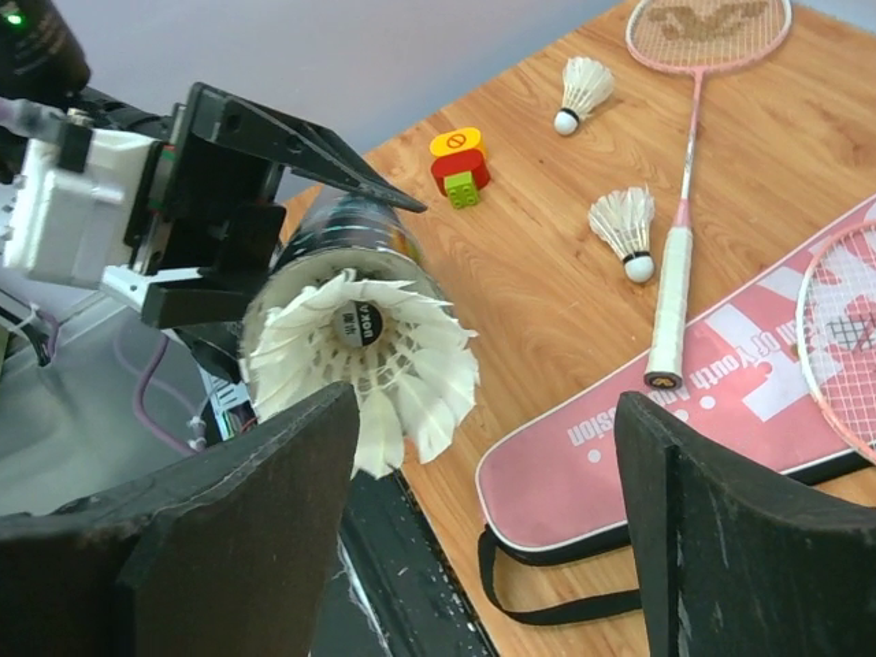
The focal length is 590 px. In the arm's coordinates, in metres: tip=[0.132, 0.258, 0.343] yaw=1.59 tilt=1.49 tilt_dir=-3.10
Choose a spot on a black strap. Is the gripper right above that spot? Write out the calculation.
Black strap: at (596, 608)
Spot straight below the gripper: (609, 610)
Error right in the image ≈ -0.009 m
Error up in the image ≈ 0.001 m
Image right, in the arm's axes = (cos(yaw), sin(yaw)) = (cos(1.59), sin(1.59)) = (-0.019, 1.000)
Image up, in the arm's axes = (-sin(yaw), cos(yaw)) = (-1.000, -0.019)
Move = error right × image right + error up × image up = -0.009 × (-0.019, 1.000) + 0.001 × (-1.000, -0.019) = (-0.001, -0.009) m
New position = tip + move = (0.132, 0.258) + (-0.001, -0.009) = (0.131, 0.249) m
Distance to move = √((-0.001)² + (-0.009)²) = 0.009 m
Lined up (within 0.02 m)? 0.009 < 0.02, so yes
